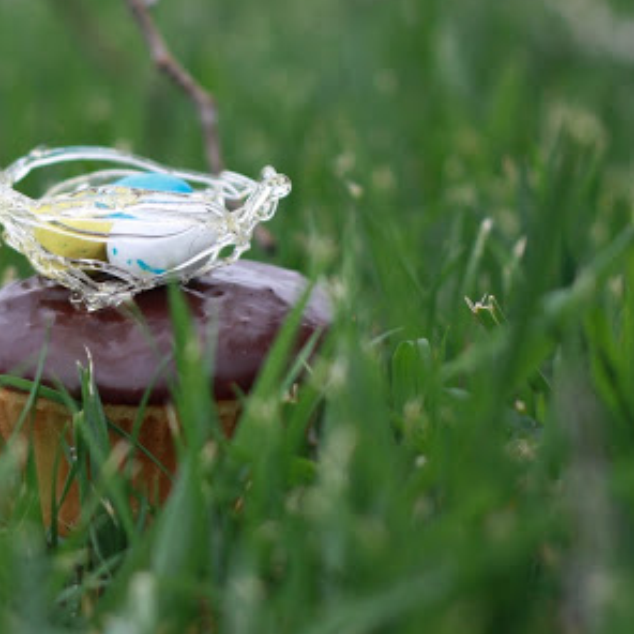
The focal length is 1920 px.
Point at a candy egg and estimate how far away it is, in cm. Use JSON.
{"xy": [155, 243], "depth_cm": 34.6}
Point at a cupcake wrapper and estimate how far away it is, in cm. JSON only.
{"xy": [61, 440], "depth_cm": 33.7}
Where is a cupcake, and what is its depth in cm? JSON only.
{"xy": [112, 365], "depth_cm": 33.8}
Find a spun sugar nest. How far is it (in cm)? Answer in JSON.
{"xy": [123, 219], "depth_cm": 35.2}
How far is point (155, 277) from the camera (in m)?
0.35
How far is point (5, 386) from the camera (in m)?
0.34
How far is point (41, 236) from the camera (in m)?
0.36
